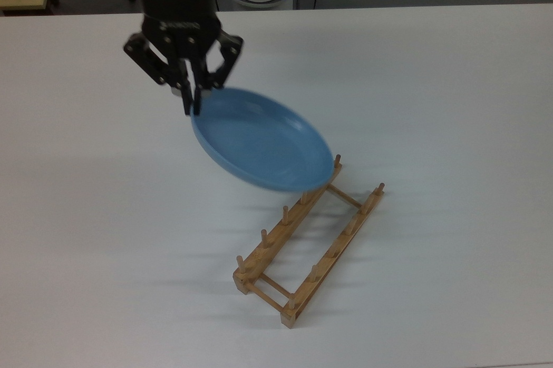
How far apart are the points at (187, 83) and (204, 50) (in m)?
0.060
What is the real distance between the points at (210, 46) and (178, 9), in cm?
6.0
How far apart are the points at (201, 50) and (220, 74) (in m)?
0.033
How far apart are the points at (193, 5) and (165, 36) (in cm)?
5.3
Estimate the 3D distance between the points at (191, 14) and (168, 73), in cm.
9.5
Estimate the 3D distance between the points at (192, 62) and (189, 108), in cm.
7.1
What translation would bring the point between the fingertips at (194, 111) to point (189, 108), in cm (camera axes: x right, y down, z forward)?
-0.4, -0.2, -0.8
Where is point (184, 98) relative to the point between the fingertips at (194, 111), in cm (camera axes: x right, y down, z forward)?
-0.6, -1.1, -2.4
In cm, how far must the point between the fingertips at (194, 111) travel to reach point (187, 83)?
3.6
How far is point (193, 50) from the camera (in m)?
0.504
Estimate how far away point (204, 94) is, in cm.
55.4
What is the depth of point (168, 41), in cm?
49.6
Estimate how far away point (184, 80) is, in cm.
54.5
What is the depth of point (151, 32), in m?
0.499
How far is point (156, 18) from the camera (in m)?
0.464
